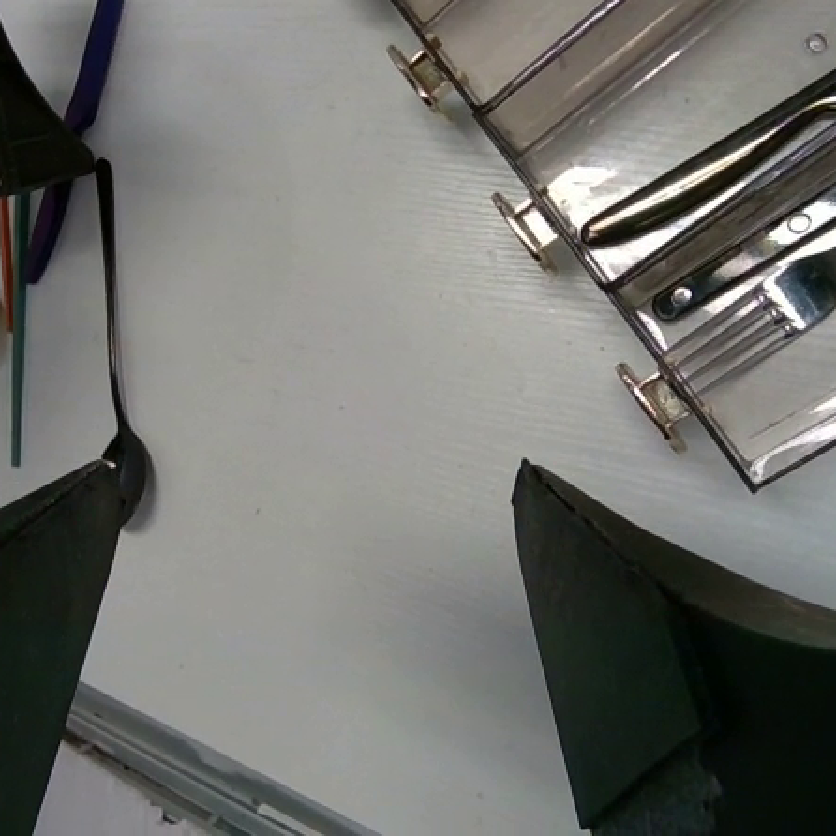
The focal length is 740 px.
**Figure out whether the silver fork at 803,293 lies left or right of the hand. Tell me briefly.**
I'd say right.

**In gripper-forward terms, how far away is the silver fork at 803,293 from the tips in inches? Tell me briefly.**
Approx. 4.7 inches.

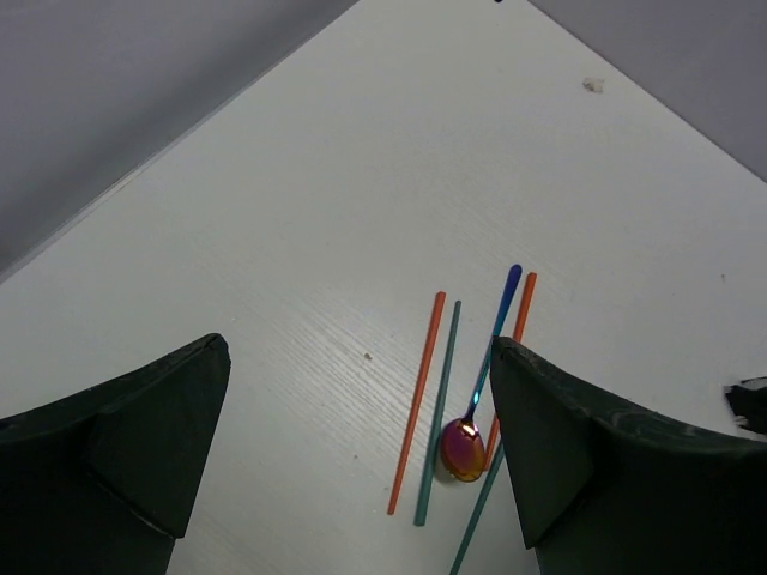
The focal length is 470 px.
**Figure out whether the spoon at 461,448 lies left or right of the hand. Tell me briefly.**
I'd say right.

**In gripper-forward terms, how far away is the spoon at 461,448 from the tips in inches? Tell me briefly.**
Approx. 2.2 inches.

